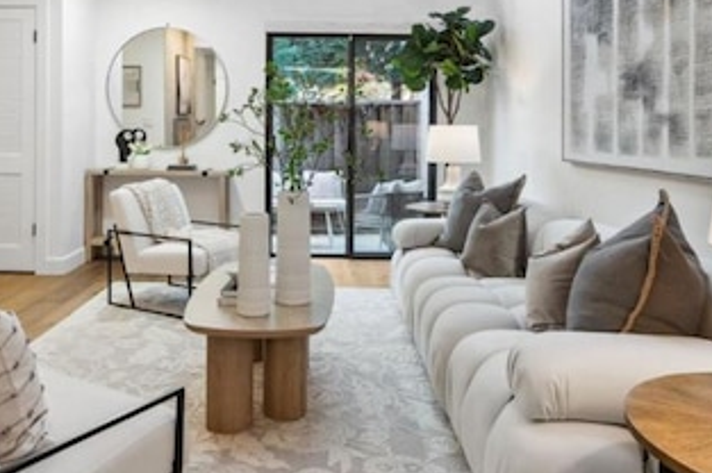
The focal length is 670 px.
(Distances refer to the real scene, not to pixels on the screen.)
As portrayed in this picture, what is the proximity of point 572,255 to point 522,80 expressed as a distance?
275cm

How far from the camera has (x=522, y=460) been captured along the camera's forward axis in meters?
1.81

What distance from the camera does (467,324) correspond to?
2.78 metres

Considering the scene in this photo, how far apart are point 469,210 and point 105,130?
11.7 feet

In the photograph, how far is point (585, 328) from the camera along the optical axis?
2174 millimetres

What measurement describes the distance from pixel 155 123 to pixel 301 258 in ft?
11.5

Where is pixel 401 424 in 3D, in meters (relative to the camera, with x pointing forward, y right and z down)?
(2.86, 0.17, 0.74)

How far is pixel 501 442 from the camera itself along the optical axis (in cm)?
193

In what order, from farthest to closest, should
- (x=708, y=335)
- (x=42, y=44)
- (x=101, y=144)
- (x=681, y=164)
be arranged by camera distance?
1. (x=101, y=144)
2. (x=42, y=44)
3. (x=681, y=164)
4. (x=708, y=335)

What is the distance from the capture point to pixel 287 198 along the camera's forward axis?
2.88m

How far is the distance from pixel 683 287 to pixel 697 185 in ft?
2.32

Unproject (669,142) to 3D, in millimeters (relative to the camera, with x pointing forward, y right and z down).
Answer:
(2748, 1252, -394)

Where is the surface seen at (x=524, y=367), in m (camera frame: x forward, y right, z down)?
(1.86, 0.44, 0.33)

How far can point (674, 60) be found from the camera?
268 cm

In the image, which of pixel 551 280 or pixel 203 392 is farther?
pixel 203 392

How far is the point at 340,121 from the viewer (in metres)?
6.10

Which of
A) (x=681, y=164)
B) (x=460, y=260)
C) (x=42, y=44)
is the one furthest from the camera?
(x=42, y=44)

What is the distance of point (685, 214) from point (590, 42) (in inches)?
48.2

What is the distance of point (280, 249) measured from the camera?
9.61 ft

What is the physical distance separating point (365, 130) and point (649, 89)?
3465 millimetres

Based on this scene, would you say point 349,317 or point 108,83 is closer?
point 349,317

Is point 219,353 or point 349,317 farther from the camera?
point 349,317

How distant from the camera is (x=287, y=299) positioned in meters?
2.96
